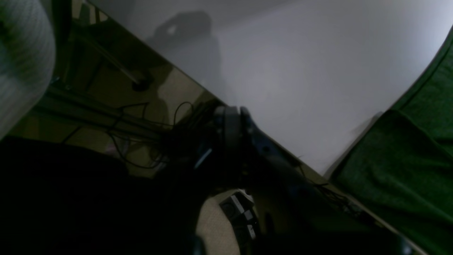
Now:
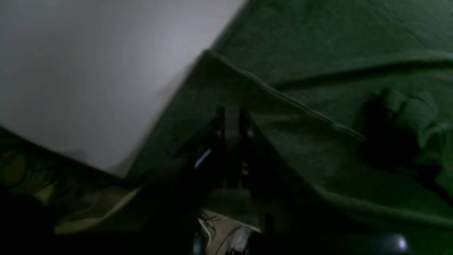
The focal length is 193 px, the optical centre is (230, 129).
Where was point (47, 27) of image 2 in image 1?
[296, 85]
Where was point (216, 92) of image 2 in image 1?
[393, 136]
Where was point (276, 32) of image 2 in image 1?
[439, 103]
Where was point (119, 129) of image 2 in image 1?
[329, 148]
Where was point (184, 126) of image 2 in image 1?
[370, 155]
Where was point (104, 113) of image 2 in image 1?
[322, 137]
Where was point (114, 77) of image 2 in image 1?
[329, 118]
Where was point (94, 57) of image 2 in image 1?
[319, 105]
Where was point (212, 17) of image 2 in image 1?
[394, 89]
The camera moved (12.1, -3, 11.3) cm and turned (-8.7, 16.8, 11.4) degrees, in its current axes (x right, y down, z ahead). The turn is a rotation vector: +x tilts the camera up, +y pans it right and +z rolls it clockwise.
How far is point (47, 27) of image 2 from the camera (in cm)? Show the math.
Same point in image 1: (296, 85)
Lens distortion: small
Corrected for the turn = (296, 85) rotated by (8.7, -16.8, -11.4) degrees = (226, 49)
Disparity in x = 226 − 47 = 179 px
Pixels from centre = 226 − 230 = -4 px
Depth = (focal length × move right − pixels from centre × move ahead) ÷ disparity = (193 × 12.1 − (-4) × 11.3) ÷ 179 = (2335.3 − (-45.2)) ÷ 179 = 2380.5 ÷ 179 = 13.3 cm
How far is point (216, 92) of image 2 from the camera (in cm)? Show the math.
Same point in image 1: (393, 136)
Lens distortion: small
Corrected for the turn = (393, 136) rotated by (8.7, -16.8, -11.4) degrees = (311, 85)
Disparity in x = 311 − 216 = 95 px
Pixels from centre = 311 − 230 = 81 px
Depth = (focal length × move right − pixels from centre × move ahead) ÷ disparity = (193 × 12.1 − 81 × 11.3) ÷ 95 = (2335.3 − 915.3) ÷ 95 = 1420 ÷ 95 = 14.9 cm
